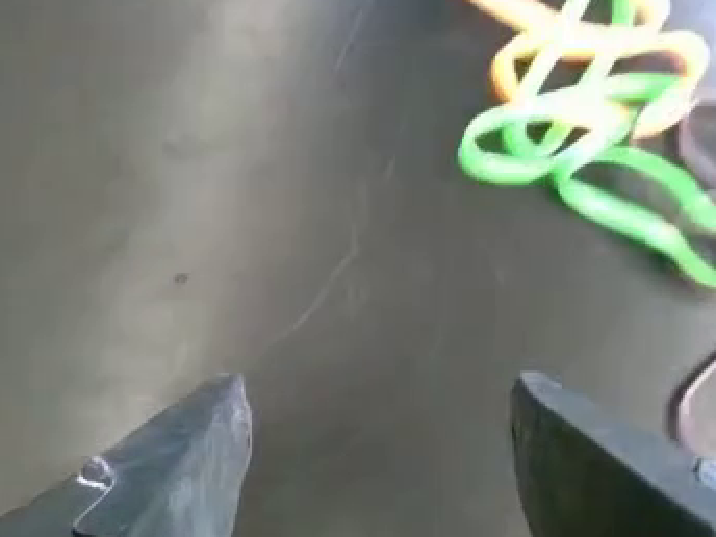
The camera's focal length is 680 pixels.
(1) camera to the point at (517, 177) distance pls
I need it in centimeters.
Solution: 21 centimeters
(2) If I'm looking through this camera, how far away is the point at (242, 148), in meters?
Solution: 0.20 meters
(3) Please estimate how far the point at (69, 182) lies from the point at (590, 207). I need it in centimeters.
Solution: 16 centimeters
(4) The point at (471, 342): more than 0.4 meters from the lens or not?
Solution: No
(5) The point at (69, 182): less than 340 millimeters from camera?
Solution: Yes
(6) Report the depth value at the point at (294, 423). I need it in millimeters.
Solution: 183 millimeters
